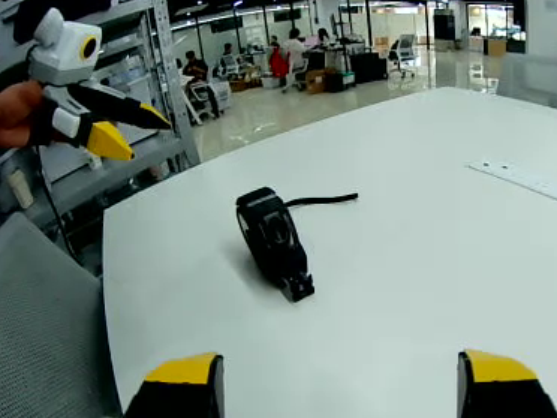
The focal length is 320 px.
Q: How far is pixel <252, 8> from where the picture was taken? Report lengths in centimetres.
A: ~553.9 centimetres.
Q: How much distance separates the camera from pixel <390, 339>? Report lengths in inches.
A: ~9.4 inches.
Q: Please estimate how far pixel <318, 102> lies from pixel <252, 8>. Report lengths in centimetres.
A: ~322.0 centimetres.
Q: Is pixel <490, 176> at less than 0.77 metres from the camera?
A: Yep.
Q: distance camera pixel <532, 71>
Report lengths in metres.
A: ~0.733 metres.
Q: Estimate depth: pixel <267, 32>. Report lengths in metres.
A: ~5.718 metres.
